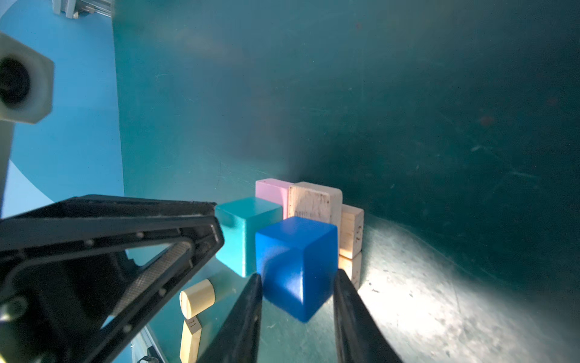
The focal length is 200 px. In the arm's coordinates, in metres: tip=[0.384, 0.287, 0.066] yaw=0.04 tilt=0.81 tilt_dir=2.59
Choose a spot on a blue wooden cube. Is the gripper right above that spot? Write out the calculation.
Blue wooden cube: pixel (297, 245)
Spot straight below the gripper: (289, 283)
Offset right in the picture ≈ 0.010 m
Offset up in the picture ≈ 0.022 m
Picture right, in the arm's axes = (cos(yaw), sin(yaw)) = (cos(0.04), sin(0.04)) = (0.999, 0.040)
Picture up, in the arm's axes = (-sin(yaw), cos(yaw)) = (-0.040, 0.999)
Move = offset right × picture right + offset up × picture up = 0.010 × (0.999, 0.040) + 0.022 × (-0.040, 0.999) = (0.009, 0.022) m
Target = tip + move = (0.384, 0.287) + (0.009, 0.022) = (0.393, 0.309) m
Distance to move = √(0.009² + 0.022²) = 0.024 m
Lined up (within 0.02 m)? 0.024 ≥ 0.02, so no
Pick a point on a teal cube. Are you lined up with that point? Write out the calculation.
Teal cube: pixel (244, 216)
Spot straight below the gripper: (289, 283)
Offset right in the picture ≈ -0.026 m
Offset up in the picture ≈ 0.026 m
Picture right, in the arm's axes = (cos(yaw), sin(yaw)) = (cos(0.04), sin(0.04)) = (0.999, 0.040)
Picture up, in the arm's axes = (-sin(yaw), cos(yaw)) = (-0.040, 0.999)
Move = offset right × picture right + offset up × picture up = -0.026 × (0.999, 0.040) + 0.026 × (-0.040, 0.999) = (-0.027, 0.025) m
Target = tip + move = (0.384, 0.287) + (-0.027, 0.025) = (0.357, 0.312) m
Distance to move = √((-0.027)² + 0.025²) = 0.037 m
Lined up (within 0.02 m)? 0.037 ≥ 0.02, so no
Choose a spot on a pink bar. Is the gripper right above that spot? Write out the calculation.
Pink bar: pixel (270, 188)
Spot straight below the gripper: (289, 283)
Offset right in the picture ≈ -0.034 m
Offset up in the picture ≈ 0.036 m
Picture right, in the arm's axes = (cos(yaw), sin(yaw)) = (cos(0.04), sin(0.04)) = (0.999, 0.040)
Picture up, in the arm's axes = (-sin(yaw), cos(yaw)) = (-0.040, 0.999)
Move = offset right × picture right + offset up × picture up = -0.034 × (0.999, 0.040) + 0.036 × (-0.040, 0.999) = (-0.035, 0.035) m
Target = tip + move = (0.384, 0.287) + (-0.035, 0.035) = (0.349, 0.322) m
Distance to move = √((-0.035)² + 0.035²) = 0.049 m
Lined up (within 0.02 m)? 0.049 ≥ 0.02, so no
